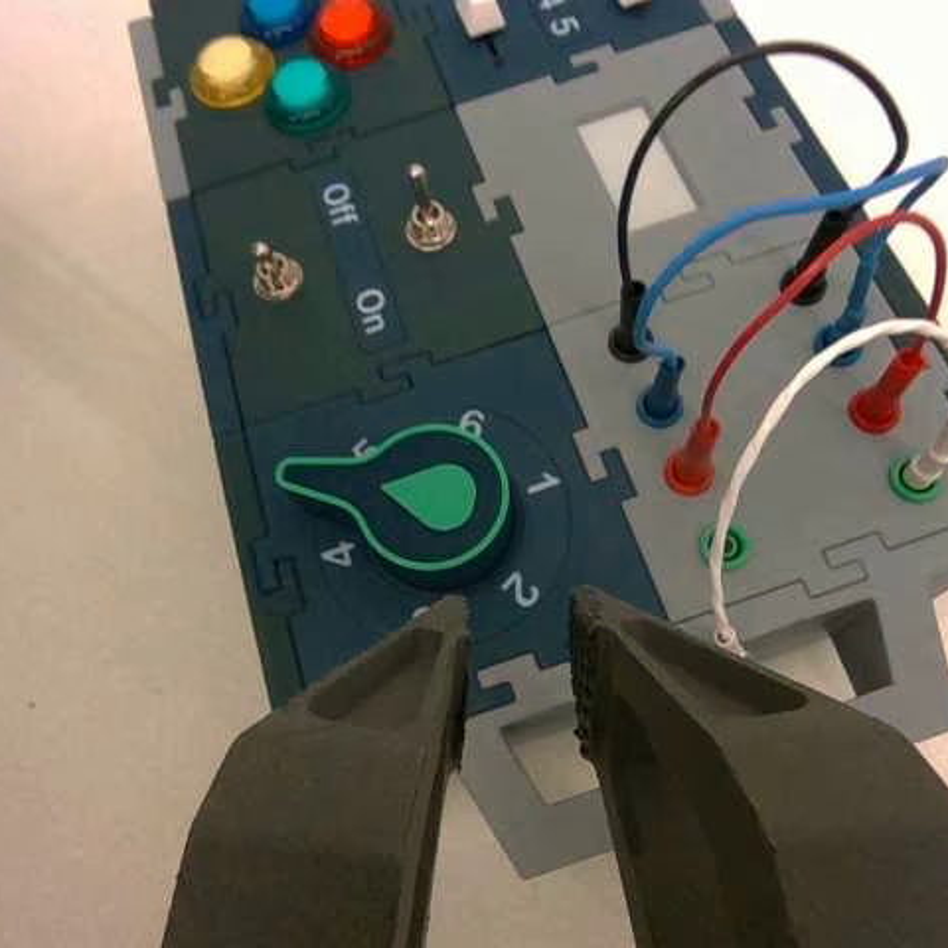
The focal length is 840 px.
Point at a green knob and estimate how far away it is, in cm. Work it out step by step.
Pixel: (421, 500)
Opposite edges: (367, 540), (452, 425)
Size in the image = sqrt((452 - 367)^2 + (540 - 425)^2) = 143 px
True size: about 3.8 cm
Distance from the camera = focal length * true size / size in the image = 840 * 3.8 / 143 = 22.3 cm
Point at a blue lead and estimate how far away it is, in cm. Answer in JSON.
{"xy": [789, 208], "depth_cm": 16.3}
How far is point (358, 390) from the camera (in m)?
0.257
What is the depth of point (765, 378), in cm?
24.5
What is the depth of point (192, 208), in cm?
29.4
